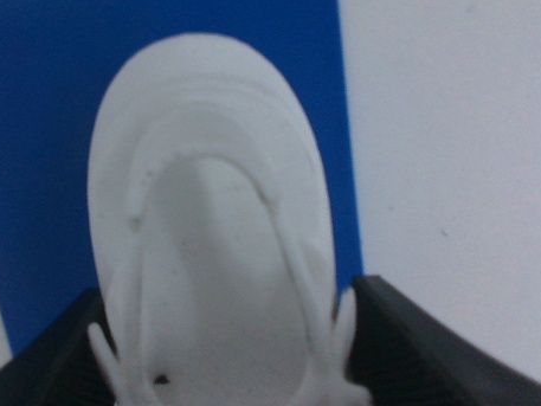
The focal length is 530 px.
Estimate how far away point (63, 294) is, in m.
0.179
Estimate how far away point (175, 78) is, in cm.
14.4
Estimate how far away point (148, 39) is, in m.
0.158
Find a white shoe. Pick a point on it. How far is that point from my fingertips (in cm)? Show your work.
Where the fingertips would meet: pixel (231, 324), depth ≈ 11.9 cm
White shoe: pixel (210, 200), depth ≈ 12.3 cm
Forward = object depth - fingertip depth = 12.3 - 11.9 = 0.4 cm
Right of the fingertips ≈ -0.5 cm
Down from the fingertips ≈ -2.7 cm
Distance = √(forward² + right² + down²) = √(0.4² + (-0.5)² + (-2.7)²) = 2.8 cm
